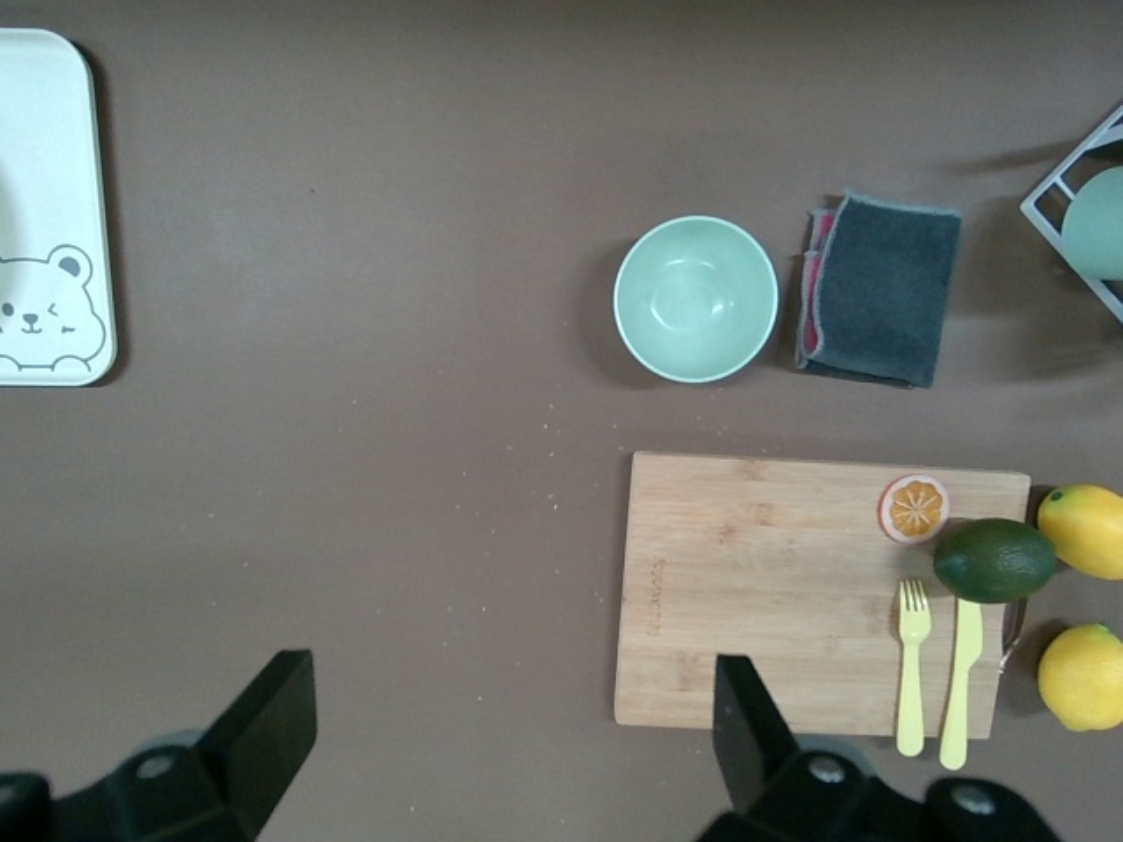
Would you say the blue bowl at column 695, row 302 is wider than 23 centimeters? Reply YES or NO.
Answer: NO.
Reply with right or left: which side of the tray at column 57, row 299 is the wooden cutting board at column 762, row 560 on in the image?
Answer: Right.
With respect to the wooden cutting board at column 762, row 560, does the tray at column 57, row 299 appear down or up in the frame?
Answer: Up.
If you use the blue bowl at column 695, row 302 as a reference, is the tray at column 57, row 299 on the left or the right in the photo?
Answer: Left.
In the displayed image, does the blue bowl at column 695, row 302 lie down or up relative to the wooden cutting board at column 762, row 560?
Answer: Up.
